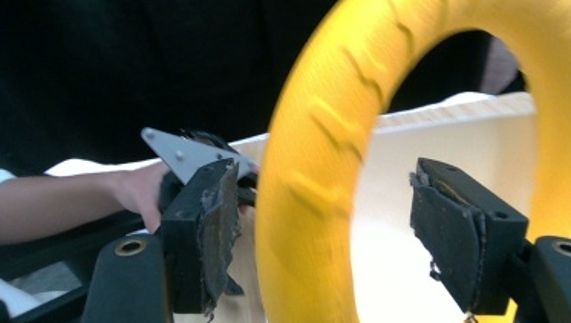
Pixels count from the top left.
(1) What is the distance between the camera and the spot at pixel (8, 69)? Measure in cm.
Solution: 114.0 cm
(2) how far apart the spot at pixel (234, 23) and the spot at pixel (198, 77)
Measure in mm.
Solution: 229 mm
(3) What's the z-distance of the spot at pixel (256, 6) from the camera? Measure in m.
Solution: 1.102 m
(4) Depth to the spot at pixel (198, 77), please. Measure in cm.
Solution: 119.8 cm
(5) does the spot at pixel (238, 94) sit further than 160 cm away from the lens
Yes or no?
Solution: No
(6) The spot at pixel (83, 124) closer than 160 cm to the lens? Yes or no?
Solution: Yes
